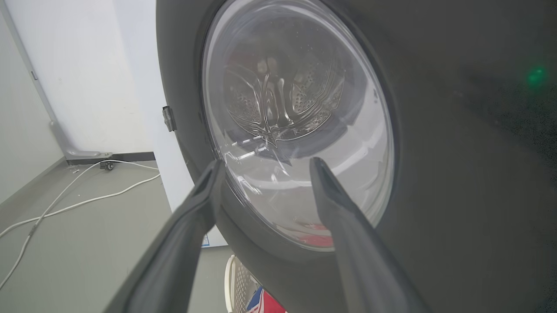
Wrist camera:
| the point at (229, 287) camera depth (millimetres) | 410 |
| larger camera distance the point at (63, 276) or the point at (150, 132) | point at (63, 276) |
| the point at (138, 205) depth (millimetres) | 839 |
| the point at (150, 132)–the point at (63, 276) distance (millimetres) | 555 |
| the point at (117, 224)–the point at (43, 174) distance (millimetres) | 510 |
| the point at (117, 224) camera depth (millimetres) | 755 |
